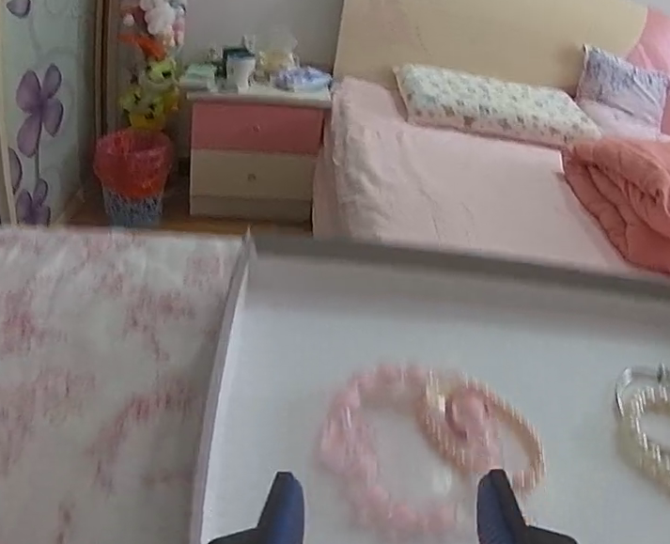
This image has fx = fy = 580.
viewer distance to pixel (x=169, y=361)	0.27 meters
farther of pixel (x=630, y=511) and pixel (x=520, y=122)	Pixel (x=520, y=122)
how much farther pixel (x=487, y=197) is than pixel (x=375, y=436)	1.08 meters
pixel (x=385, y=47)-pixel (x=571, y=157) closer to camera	Pixel (x=571, y=157)
